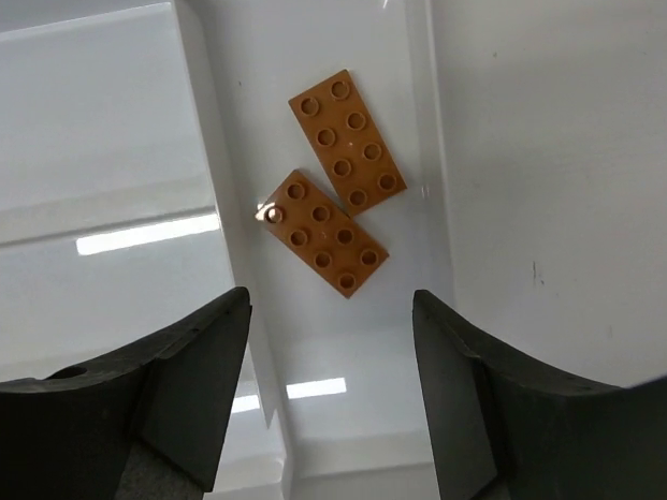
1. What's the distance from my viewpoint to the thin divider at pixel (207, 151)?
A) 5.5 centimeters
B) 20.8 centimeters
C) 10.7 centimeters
B
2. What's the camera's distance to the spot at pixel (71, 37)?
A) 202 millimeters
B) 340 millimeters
A
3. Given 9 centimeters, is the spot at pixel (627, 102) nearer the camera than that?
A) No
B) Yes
A
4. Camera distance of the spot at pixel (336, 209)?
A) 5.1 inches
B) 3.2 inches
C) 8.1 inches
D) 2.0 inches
C
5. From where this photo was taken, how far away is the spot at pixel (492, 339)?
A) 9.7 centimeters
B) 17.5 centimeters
A
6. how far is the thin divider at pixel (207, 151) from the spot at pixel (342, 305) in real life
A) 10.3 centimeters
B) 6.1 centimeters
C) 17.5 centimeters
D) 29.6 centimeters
A
